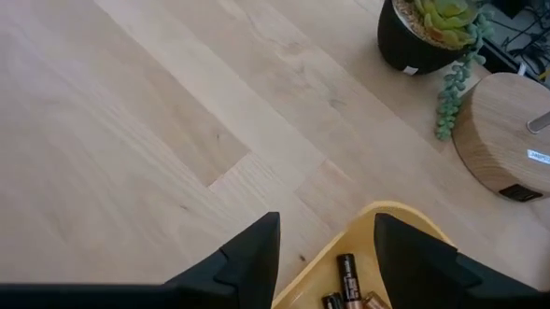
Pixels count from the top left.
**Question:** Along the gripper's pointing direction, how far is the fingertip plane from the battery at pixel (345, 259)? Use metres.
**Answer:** 0.094 m

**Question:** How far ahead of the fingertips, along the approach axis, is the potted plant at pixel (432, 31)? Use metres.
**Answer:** 0.198 m

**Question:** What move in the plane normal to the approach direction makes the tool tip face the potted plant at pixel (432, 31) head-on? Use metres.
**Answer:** 0.107 m right, then 0.077 m up

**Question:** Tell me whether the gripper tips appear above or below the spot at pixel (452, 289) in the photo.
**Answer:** above

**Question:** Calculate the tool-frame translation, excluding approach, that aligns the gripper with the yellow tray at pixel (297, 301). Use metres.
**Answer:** 0.013 m left, then 0.111 m down

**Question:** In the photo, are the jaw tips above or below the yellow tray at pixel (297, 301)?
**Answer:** above

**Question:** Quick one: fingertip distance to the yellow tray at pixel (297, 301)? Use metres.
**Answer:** 0.134 m

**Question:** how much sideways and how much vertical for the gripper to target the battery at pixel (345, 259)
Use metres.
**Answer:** 0.024 m right, then 0.089 m down

